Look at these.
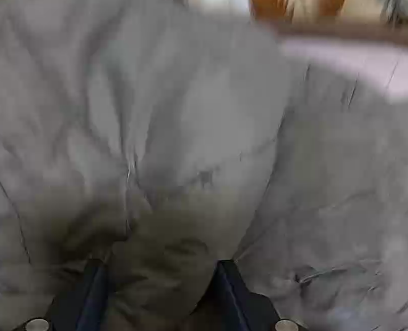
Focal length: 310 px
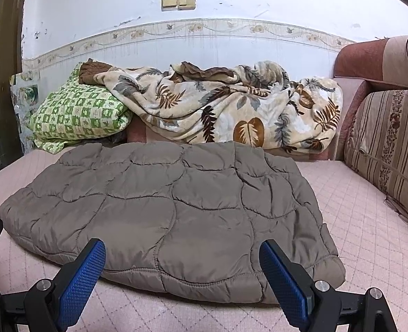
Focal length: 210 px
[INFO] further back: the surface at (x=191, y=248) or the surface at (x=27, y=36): The surface at (x=27, y=36)
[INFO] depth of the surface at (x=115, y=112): 68 centimetres
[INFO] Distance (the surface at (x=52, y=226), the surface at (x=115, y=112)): 55 centimetres
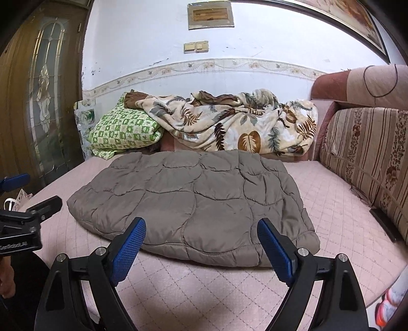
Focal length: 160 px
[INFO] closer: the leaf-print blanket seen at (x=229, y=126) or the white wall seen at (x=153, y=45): The leaf-print blanket
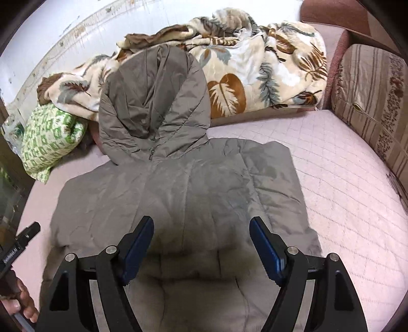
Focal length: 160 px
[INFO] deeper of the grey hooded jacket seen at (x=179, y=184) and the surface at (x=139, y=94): The surface at (x=139, y=94)
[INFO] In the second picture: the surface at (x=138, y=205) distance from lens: 25 centimetres
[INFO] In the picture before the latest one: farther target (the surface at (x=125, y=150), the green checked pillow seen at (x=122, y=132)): The surface at (x=125, y=150)
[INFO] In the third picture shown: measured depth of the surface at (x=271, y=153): 68 centimetres
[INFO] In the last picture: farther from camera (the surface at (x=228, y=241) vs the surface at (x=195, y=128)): The surface at (x=195, y=128)
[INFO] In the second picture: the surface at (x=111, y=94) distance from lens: 71 centimetres
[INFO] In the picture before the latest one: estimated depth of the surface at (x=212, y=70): 87 centimetres
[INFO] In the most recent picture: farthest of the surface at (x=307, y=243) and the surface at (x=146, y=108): The surface at (x=146, y=108)
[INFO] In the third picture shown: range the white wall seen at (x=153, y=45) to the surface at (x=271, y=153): 112 centimetres
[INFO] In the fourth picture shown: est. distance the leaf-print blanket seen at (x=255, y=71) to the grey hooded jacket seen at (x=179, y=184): 33 centimetres
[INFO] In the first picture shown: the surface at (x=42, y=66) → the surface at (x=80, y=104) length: 3 centimetres
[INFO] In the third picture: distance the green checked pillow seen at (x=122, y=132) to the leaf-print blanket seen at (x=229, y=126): 55 centimetres
